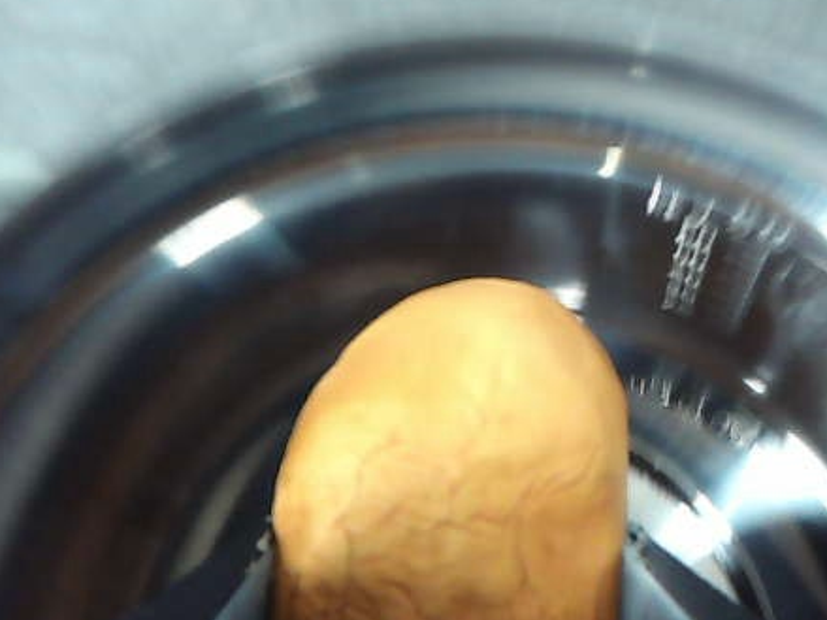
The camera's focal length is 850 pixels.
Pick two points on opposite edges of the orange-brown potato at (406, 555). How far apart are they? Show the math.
Actual size ≈ 4.8 cm
Endpoints: (272, 542), (621, 577)
Apparent size = √((621 - 272)² + (577 - 542)²) = 351 px
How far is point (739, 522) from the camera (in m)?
0.195
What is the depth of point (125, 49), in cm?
33.7
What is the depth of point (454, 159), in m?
0.171
